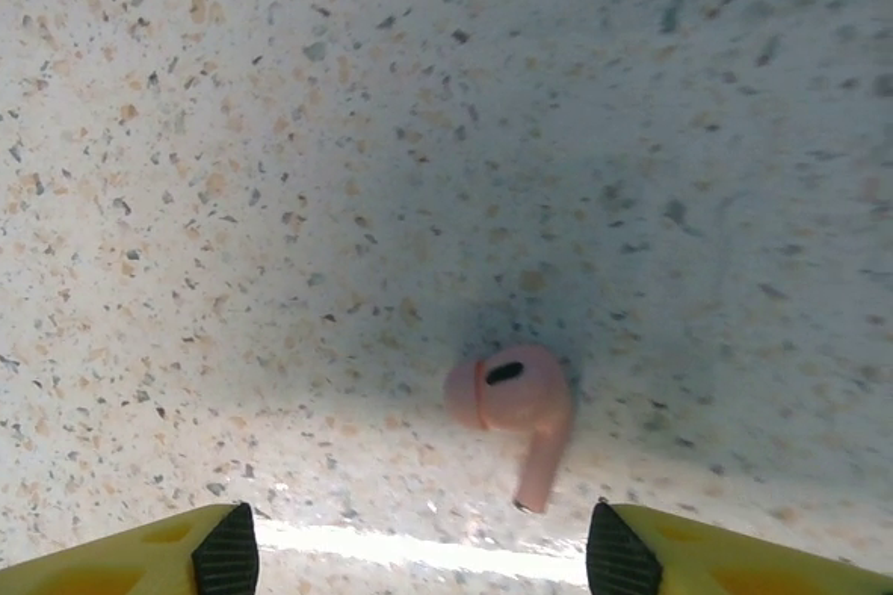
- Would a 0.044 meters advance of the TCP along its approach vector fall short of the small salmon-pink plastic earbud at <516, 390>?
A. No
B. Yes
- A
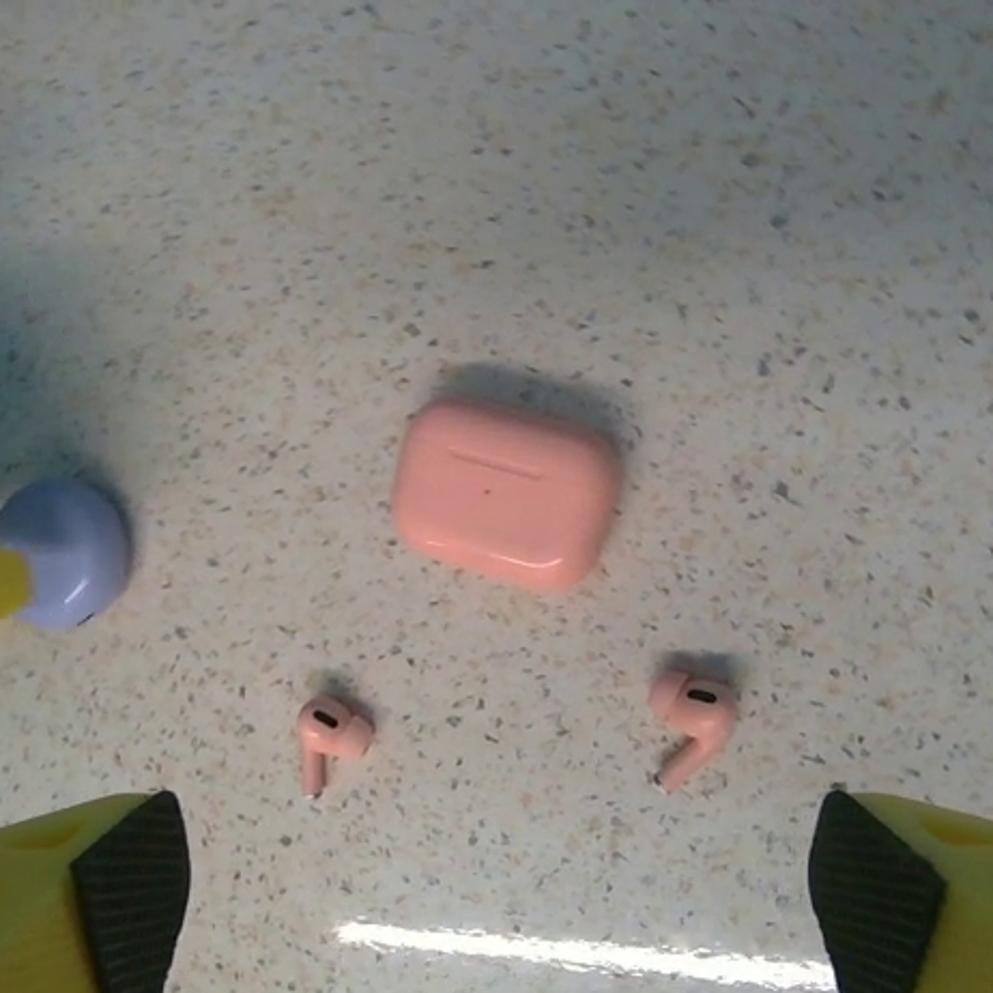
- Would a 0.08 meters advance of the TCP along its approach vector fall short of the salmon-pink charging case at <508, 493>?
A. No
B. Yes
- B
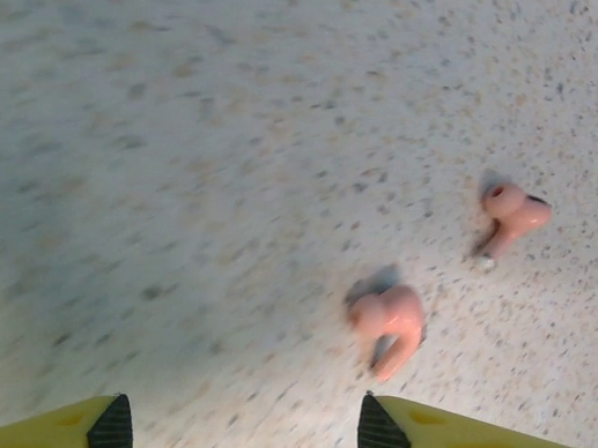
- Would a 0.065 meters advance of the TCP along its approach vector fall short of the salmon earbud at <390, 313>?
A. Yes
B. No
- B
